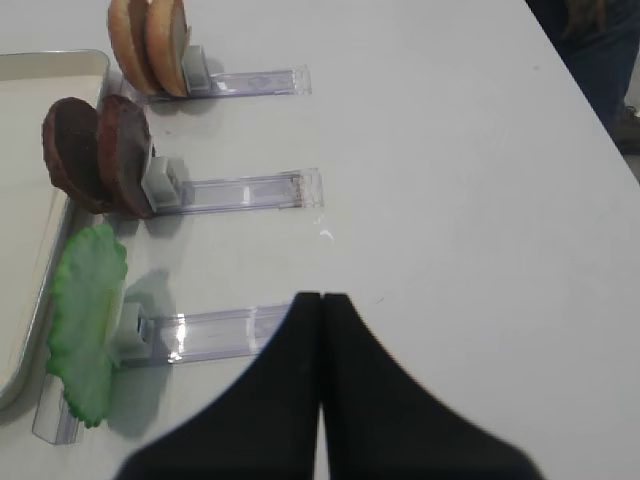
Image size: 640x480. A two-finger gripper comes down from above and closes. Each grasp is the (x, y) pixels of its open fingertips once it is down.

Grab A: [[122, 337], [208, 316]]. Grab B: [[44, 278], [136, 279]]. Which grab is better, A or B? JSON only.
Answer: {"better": "B", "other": "misses"}

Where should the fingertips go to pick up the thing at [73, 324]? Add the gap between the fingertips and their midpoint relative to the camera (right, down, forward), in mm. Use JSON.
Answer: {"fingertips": [[40, 316], [126, 300]], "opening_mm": 45, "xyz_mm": [-132, 46, 272]}

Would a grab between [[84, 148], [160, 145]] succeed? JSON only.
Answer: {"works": true}

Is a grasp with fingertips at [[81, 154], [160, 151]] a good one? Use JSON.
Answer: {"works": true}

